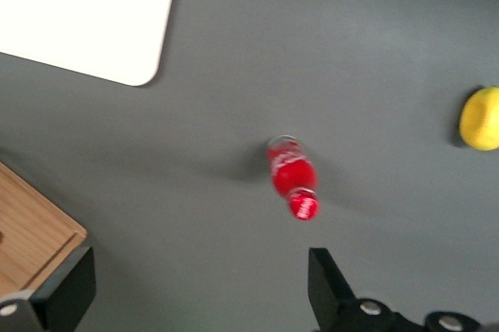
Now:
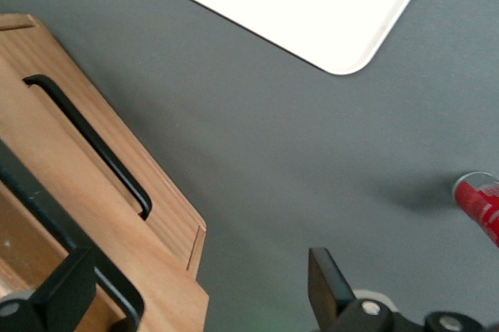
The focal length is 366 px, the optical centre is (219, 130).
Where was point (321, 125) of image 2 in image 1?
[145, 128]
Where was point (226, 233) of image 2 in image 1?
[107, 236]
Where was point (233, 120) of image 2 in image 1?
[79, 140]
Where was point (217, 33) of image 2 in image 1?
[45, 76]
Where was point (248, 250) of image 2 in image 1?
[129, 247]
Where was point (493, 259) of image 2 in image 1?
[328, 208]
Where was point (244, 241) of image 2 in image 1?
[123, 240]
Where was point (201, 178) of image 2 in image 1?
[72, 193]
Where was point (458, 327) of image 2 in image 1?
on the gripper
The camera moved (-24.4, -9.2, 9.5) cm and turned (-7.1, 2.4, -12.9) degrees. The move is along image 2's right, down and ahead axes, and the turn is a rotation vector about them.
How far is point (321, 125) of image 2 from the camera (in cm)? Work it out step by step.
Same point in image 1: (145, 128)
Lens distortion: small
Corrected for the turn = (145, 128) rotated by (7.1, -2.4, 12.9) degrees = (136, 64)
Parallax in x = 136 - 321 = -185 px
Pixels from centre = 136 - 219 = -83 px
Depth = (focal length * move right - pixels from centre * move ahead) / parallax = (366 * (-24.4) - (-83) * 9.5) / (-185) = (-8930.4 - (-788.5)) / (-185) = -8141.9 / (-185) = 44.0 cm
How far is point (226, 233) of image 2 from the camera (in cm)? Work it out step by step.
Same point in image 1: (107, 236)
Lens distortion: small
Corrected for the turn = (107, 236) rotated by (7.1, -2.4, 12.9) degrees = (77, 161)
Parallax in x = 77 - 226 = -149 px
Pixels from centre = 77 - 219 = -142 px
Depth = (focal length * move right - pixels from centre * move ahead) / parallax = (366 * (-24.4) - (-142) * 9.5) / (-149) = (-8930.4 - (-1349)) / (-149) = -7581.4 / (-149) = 50.9 cm
